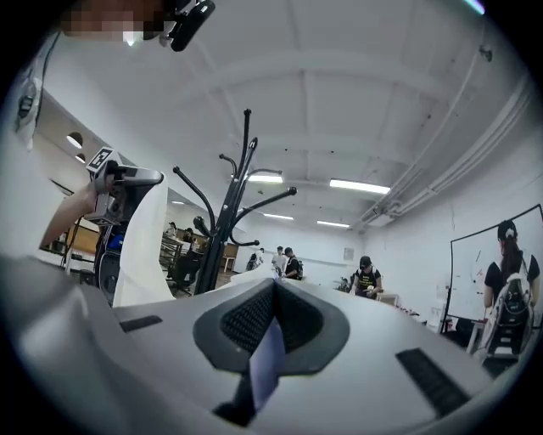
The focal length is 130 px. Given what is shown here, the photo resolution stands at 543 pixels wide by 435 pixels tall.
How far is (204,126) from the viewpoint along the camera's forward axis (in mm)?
2550

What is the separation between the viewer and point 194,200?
335.8 centimetres

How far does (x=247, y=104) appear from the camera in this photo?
2006 millimetres

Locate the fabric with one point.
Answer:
(267, 361)

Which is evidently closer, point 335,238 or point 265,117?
point 265,117

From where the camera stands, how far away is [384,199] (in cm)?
298.3

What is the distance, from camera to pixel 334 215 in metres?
5.050

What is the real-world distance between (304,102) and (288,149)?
3.725 feet

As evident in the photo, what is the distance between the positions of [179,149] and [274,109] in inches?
98.30

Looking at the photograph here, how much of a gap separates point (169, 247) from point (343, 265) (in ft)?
20.722

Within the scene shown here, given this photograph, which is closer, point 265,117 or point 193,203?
point 265,117

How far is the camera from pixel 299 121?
2.176 metres

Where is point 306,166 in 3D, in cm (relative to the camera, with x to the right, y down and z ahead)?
(81.2, -133.0, 318.7)

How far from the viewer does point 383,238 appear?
3643mm

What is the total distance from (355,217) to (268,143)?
421.9 centimetres

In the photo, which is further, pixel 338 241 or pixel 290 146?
pixel 338 241

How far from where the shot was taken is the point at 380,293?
258.4 cm

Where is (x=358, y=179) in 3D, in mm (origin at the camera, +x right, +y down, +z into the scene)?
(2223, -1007, 3055)
